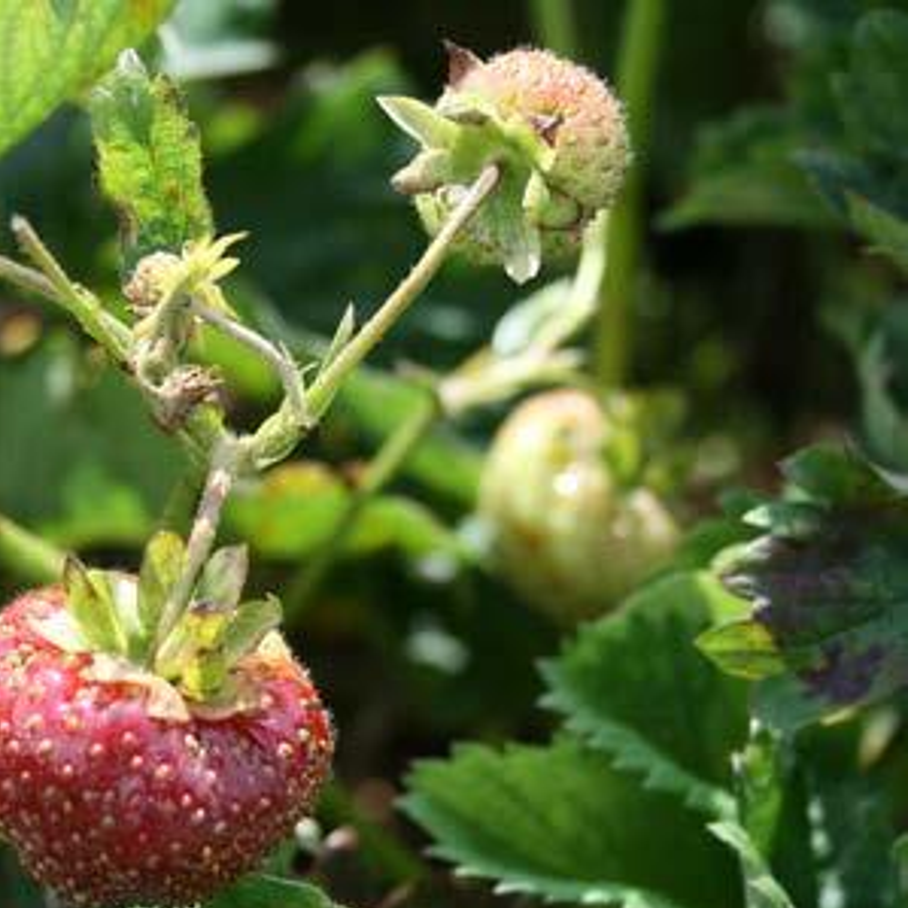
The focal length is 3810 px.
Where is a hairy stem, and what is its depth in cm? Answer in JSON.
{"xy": [368, 332], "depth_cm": 27.4}
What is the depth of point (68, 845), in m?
0.272
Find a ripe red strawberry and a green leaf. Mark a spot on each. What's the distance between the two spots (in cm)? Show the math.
Ripe red strawberry: pixel (132, 763), depth ~ 26.8 cm
Green leaf: pixel (575, 833), depth ~ 33.0 cm
Offset across the image ~ 3.9 cm
Depth offset = 33.0 - 26.8 = 6.2 cm
Total distance = sqrt(offset across the image**2 + depth offset**2) = sqrt(3.9**2 + 6.2**2) = 7.3 cm
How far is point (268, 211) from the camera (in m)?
0.439
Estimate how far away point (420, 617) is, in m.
0.415
